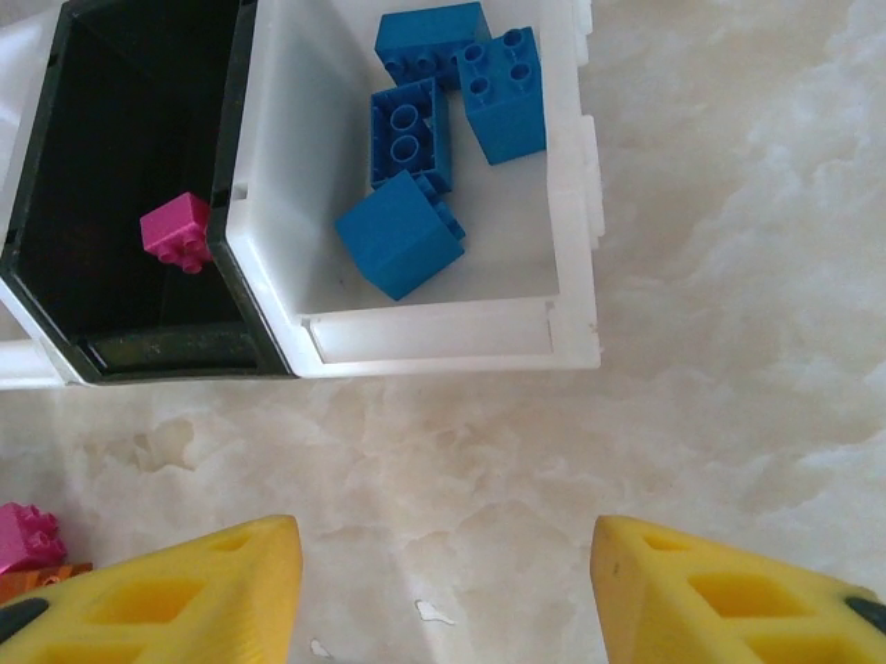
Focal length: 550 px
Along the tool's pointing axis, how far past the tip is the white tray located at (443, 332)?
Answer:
0.106 m.
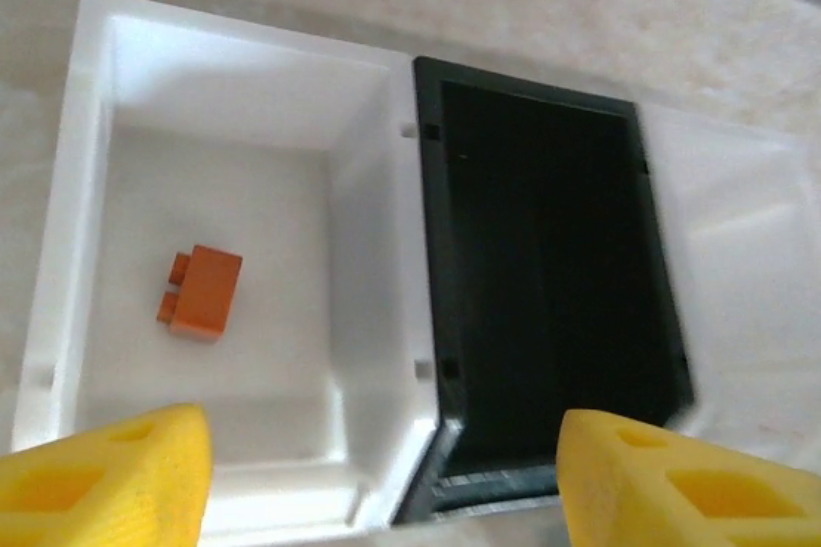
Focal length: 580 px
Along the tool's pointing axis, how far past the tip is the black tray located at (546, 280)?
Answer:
0.201 m.
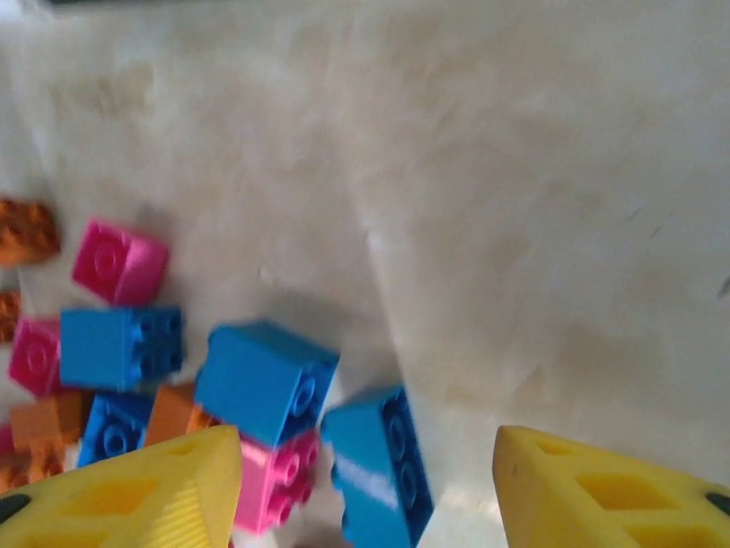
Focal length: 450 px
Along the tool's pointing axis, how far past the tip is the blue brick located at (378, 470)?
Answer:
0.032 m.
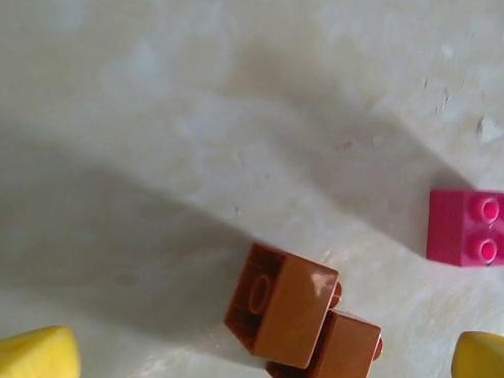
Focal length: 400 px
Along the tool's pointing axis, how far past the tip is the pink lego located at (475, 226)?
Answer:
0.071 m.
